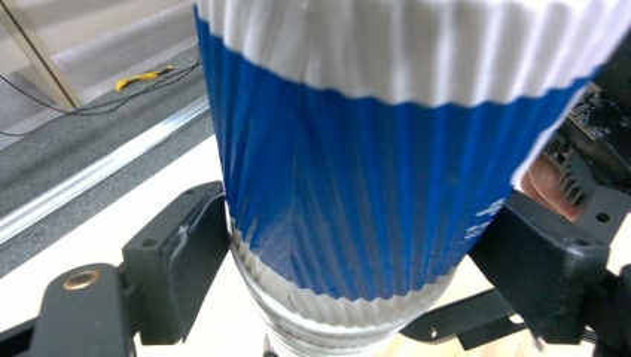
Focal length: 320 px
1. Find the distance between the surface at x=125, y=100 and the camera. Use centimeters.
143.6 centimeters
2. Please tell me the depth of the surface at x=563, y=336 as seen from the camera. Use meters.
0.066 meters
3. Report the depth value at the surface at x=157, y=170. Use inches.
48.7 inches
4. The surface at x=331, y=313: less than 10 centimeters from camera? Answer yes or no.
Yes
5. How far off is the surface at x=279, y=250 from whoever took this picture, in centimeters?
7.2 centimeters
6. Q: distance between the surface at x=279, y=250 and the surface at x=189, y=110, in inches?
59.0 inches
